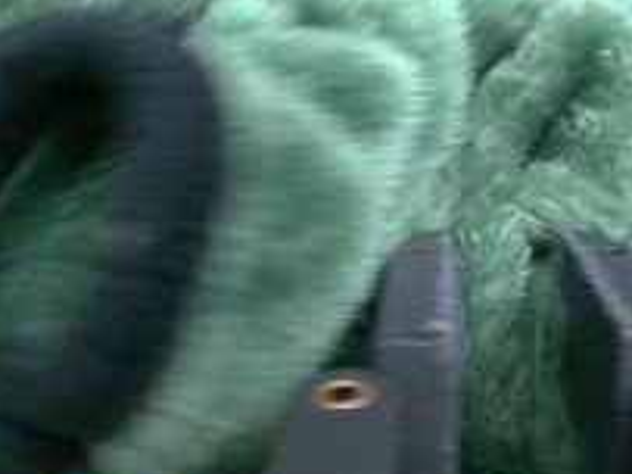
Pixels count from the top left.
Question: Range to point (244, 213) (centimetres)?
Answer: 8.6 centimetres.

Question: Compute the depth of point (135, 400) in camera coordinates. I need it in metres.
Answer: Its depth is about 0.083 metres.

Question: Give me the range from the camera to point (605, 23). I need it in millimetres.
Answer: Somewhere near 94 millimetres.

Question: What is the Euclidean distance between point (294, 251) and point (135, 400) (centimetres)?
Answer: Just about 2.5 centimetres.

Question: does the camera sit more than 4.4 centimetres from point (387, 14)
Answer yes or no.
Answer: yes

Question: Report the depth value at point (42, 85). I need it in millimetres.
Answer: It's roughly 93 millimetres from the lens.

